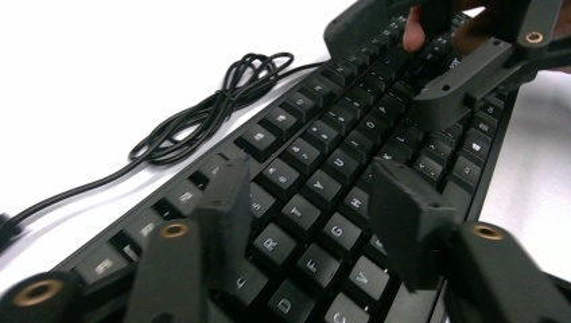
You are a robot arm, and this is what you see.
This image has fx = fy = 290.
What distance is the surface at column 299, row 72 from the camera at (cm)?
22.3 cm.

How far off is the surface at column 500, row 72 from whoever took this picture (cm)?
11.7 cm.

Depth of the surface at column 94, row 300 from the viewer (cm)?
5.9 cm.

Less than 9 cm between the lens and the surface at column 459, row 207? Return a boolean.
False

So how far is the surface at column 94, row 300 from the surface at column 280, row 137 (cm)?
11.3 cm.

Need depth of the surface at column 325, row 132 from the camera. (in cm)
16.2 cm.

